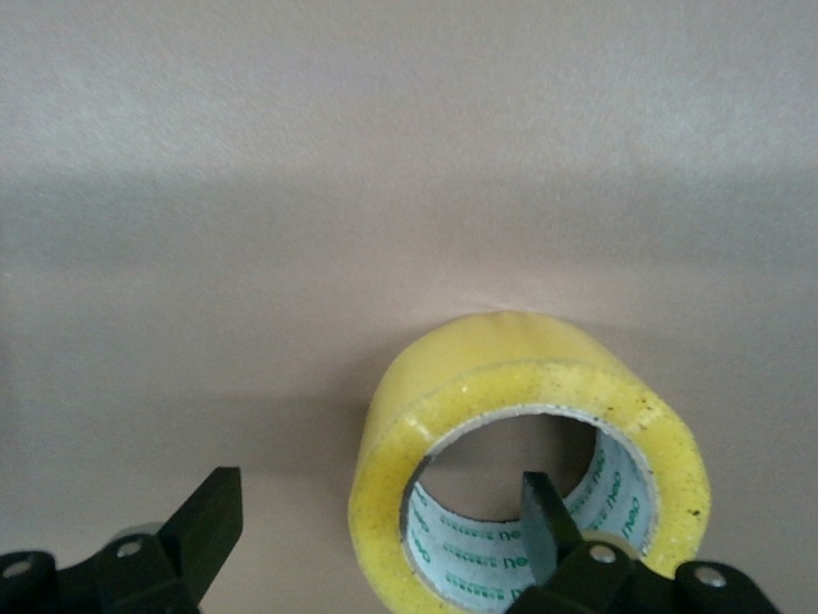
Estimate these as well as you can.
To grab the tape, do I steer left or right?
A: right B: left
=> A
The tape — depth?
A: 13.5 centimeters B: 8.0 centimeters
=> A
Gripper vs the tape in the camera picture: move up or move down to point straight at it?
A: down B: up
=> B
